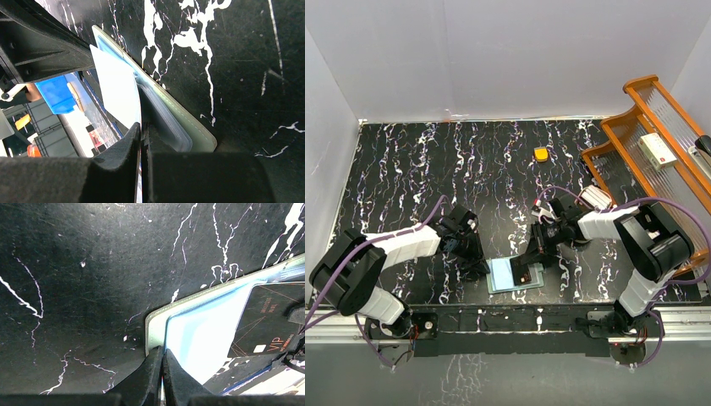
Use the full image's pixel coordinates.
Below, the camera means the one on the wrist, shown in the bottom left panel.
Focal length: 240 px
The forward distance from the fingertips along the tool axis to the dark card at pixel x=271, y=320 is 3.3 cm.
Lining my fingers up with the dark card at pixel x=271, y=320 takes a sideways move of 8.2 cm to the right.
